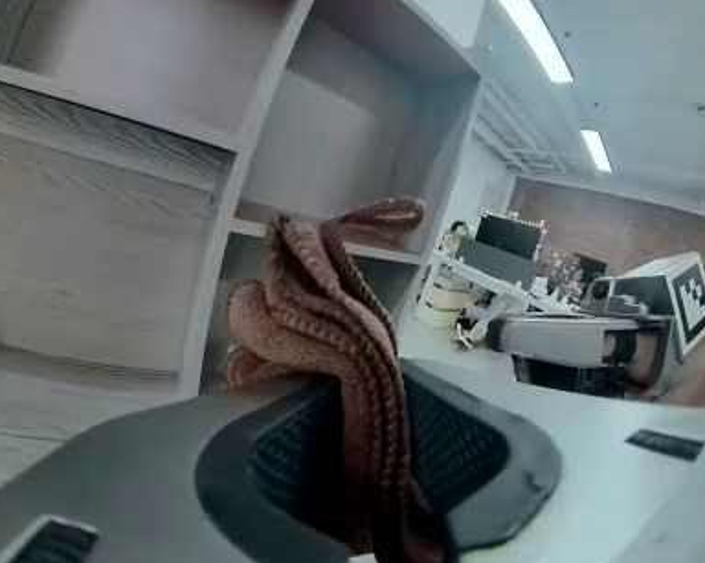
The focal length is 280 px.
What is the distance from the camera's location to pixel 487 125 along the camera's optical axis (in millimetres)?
3202

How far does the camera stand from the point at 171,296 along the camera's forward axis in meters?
0.345

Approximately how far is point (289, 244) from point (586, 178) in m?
5.051

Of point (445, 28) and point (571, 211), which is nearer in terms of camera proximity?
point (445, 28)

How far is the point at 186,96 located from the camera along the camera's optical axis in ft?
0.830

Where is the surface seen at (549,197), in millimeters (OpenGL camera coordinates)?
(3251, 1268, -3756)

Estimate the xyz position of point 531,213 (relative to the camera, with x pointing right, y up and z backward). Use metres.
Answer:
(3.003, 1.038, -3.998)

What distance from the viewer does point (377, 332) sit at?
9.5cm

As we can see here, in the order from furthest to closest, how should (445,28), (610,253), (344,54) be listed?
(610,253) → (445,28) → (344,54)

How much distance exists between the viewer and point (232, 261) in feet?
1.216

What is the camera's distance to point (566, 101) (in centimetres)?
215.1

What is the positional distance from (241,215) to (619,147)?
178.46 inches

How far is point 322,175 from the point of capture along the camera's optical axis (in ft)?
1.247

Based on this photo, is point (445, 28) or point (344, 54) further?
point (445, 28)

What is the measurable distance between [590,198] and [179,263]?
16.493ft

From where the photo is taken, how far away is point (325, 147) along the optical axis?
1.195ft

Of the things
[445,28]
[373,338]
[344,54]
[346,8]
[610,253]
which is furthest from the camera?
[610,253]

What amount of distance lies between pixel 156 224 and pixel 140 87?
0.164 meters

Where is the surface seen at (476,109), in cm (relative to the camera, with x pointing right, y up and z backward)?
(17.2, 23.4, -31.1)

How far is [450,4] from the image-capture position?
0.342m

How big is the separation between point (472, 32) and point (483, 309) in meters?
3.051

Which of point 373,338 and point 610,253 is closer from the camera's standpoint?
point 373,338

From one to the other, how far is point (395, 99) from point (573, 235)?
461.3cm
